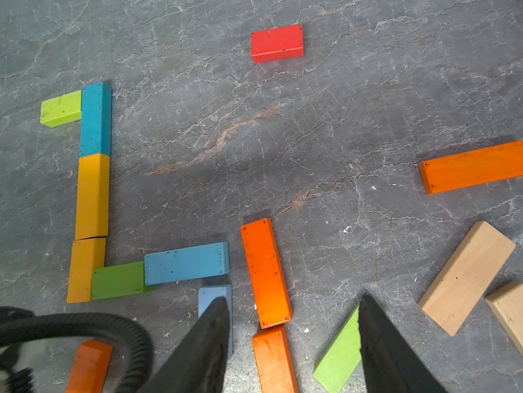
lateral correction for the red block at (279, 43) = 2.1 cm to the left
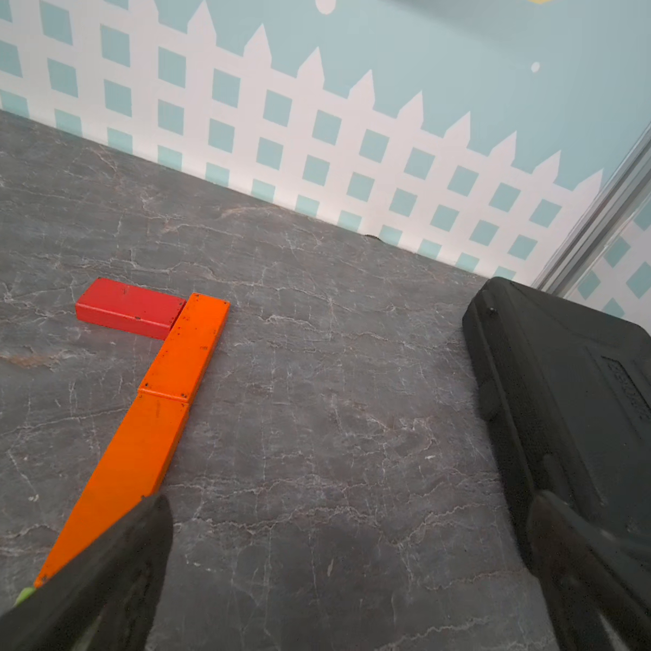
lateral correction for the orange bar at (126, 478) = 11.1 cm to the left
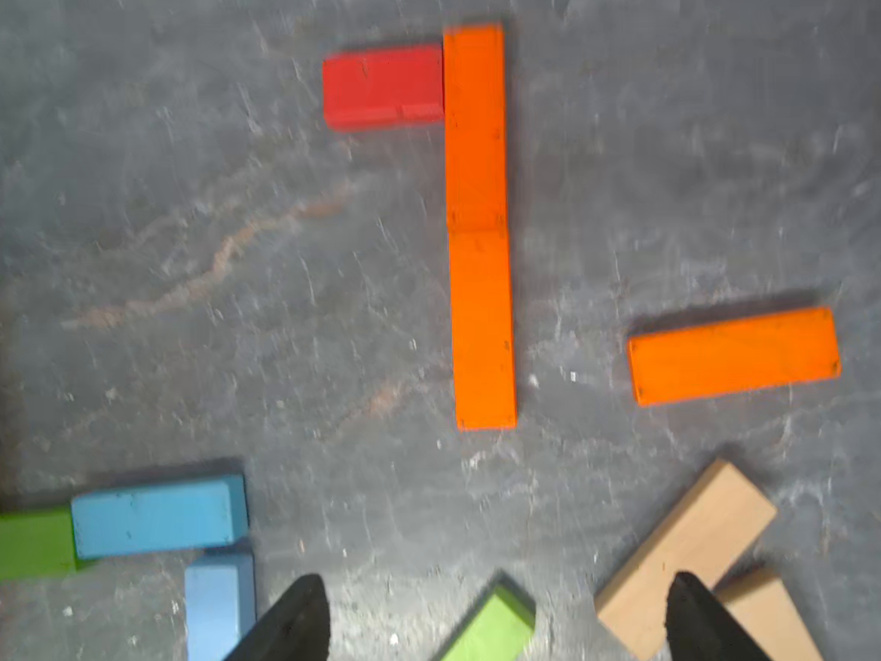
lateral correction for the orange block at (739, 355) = 10.8 cm to the right
